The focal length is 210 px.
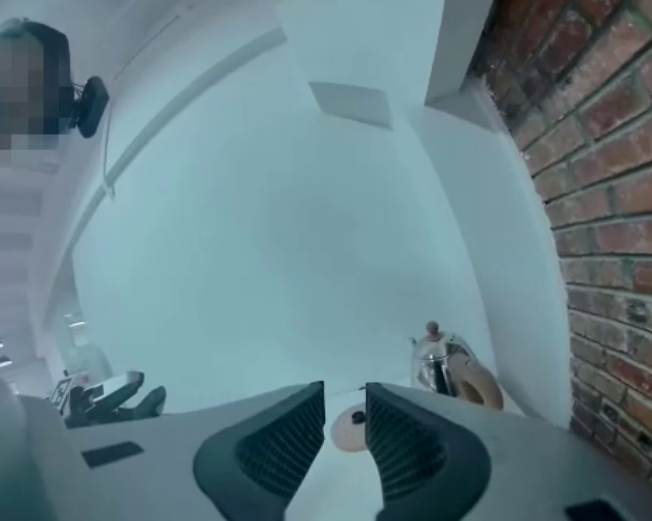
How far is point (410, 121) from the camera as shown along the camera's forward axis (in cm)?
40.4

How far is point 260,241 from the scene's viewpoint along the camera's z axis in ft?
2.199

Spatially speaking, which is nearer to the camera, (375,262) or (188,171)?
(375,262)

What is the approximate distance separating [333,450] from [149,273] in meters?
1.040

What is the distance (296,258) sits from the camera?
2.088 feet

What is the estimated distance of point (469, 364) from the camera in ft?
0.837

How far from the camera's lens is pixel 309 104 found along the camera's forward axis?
625 millimetres

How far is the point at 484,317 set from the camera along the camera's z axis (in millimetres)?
362

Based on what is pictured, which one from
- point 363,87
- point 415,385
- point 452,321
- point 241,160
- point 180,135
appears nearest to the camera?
point 415,385

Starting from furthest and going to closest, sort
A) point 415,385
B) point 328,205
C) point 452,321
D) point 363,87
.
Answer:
1. point 328,205
2. point 452,321
3. point 363,87
4. point 415,385

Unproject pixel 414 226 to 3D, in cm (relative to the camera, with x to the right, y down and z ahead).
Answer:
(23.7, -9.5, 53.8)

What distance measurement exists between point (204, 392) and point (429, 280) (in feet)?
3.306

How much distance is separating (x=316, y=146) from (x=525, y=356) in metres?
0.789

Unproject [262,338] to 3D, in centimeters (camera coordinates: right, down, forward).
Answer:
(-21.6, 26.1, 67.0)

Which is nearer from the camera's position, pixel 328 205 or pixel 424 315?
pixel 424 315

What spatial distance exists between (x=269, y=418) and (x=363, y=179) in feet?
1.980

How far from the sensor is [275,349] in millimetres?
658

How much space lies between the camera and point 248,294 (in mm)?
683

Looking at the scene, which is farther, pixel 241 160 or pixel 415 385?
pixel 241 160

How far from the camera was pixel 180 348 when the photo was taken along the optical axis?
2.584ft

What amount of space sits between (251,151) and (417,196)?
567 mm

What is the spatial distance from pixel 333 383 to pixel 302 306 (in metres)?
0.268

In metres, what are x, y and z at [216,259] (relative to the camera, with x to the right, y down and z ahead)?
(-0.396, -0.006, 0.719)
